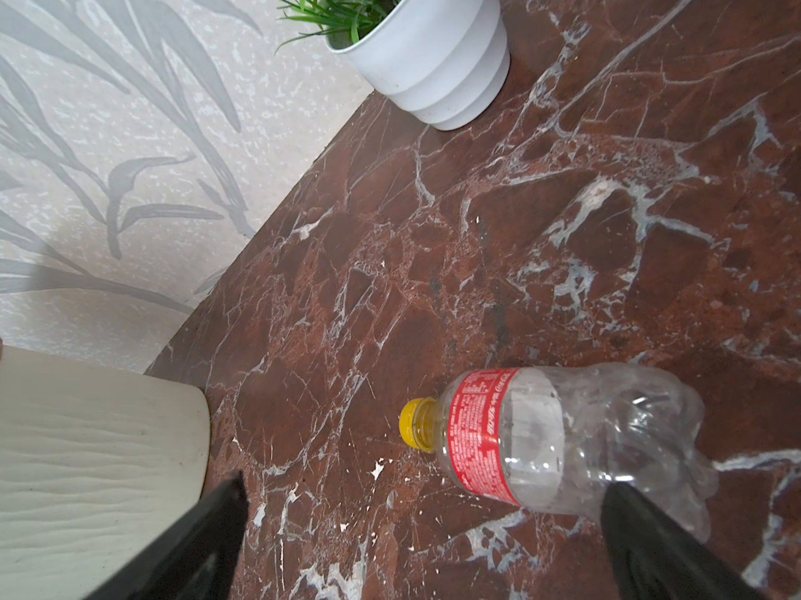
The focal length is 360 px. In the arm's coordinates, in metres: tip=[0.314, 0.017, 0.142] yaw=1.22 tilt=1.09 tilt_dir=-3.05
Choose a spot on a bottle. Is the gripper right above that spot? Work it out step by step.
Bottle: pixel (534, 437)
Where the gripper would land: (536, 491)
Gap right in the image ≈ 0.005 m
Gap up in the image ≈ 0.019 m
Image right, in the arm's axes = (cos(yaw), sin(yaw)) = (cos(1.22), sin(1.22)) = (0.344, 0.939)
Image up, in the arm's axes = (-sin(yaw), cos(yaw)) = (-0.939, 0.344)
Move = gap right × image right + gap up × image up = 0.005 × (0.344, 0.939) + 0.019 × (-0.939, 0.344) = (-0.016, 0.011) m
Target = tip + move = (0.314, 0.017) + (-0.016, 0.011) = (0.298, 0.028) m
Distance to move = √((-0.016)² + 0.011²) = 0.019 m
Lined up (within 0.02 m)? 0.019 < 0.02, so yes
